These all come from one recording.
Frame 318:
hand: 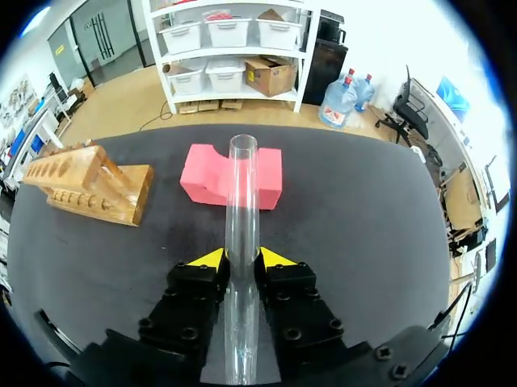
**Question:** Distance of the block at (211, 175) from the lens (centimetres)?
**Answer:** 14.0 cm

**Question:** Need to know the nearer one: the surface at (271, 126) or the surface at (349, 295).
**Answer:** the surface at (349, 295)

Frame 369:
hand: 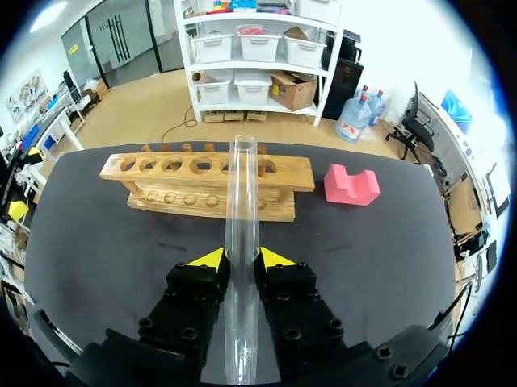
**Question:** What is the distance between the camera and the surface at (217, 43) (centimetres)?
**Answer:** 86.6 cm

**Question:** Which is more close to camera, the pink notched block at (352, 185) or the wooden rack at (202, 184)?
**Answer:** the wooden rack

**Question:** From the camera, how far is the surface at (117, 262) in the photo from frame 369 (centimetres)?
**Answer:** 17.4 cm

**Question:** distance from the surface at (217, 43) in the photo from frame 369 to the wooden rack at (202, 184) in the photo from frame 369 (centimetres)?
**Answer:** 125.0 cm

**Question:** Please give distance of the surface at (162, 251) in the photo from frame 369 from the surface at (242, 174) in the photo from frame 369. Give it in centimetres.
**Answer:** 16.0 cm

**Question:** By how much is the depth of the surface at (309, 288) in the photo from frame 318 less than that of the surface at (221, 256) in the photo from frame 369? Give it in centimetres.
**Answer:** 2.8 cm

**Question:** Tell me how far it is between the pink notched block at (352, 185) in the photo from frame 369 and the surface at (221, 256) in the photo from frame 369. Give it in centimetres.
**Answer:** 21.5 cm

